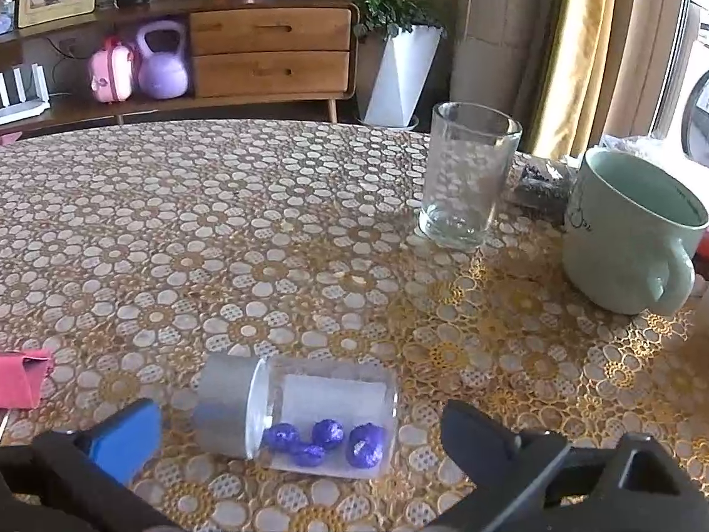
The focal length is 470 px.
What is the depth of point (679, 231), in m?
0.175
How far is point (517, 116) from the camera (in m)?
1.366
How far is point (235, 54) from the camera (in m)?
1.319
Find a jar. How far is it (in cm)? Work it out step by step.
Pixel: (325, 417)
Edge pixels: (198, 401), (396, 425)
Span in pixels = sqrt((396 - 198)^2 + (425 - 401)^2) = 199 px
Physical span: about 6.6 cm
Distance from the camera = focal length * physical span / span in pixels = 470 * 6.6 / 199 = 15.6 cm
